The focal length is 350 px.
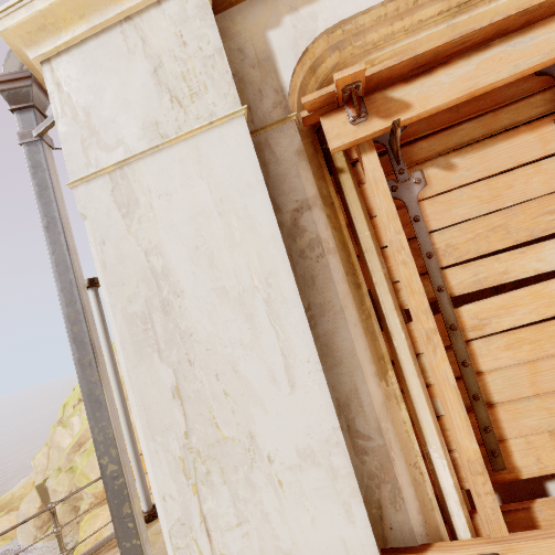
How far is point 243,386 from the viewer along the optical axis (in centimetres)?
163

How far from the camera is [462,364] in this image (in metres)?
1.80

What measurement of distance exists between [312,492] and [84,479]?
95.0 ft

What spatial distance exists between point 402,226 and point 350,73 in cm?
80

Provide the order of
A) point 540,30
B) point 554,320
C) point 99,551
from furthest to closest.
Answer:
point 99,551 → point 554,320 → point 540,30

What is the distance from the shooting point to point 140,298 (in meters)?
1.76

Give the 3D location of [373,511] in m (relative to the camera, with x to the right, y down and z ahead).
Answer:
(0.46, 1.13, 1.72)

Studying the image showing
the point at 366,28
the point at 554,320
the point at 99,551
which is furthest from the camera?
the point at 99,551

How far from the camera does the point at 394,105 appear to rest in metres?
1.68

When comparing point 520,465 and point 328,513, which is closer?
point 328,513

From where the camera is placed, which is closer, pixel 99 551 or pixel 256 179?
pixel 256 179

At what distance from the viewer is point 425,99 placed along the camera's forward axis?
1.64 meters

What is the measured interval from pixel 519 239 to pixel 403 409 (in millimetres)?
1041

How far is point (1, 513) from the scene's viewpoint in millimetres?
30562

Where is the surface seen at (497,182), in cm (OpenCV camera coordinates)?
(113, -49, 179)

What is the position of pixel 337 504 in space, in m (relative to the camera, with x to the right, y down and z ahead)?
(0.26, 0.97, 1.53)

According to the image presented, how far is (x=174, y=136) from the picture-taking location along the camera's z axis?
170 centimetres

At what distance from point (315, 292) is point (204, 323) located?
1.86 ft

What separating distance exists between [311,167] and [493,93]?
1.01 m

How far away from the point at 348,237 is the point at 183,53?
1234 millimetres

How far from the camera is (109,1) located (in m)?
1.76

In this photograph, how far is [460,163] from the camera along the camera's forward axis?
1.83 metres

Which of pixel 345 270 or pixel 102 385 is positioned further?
pixel 102 385
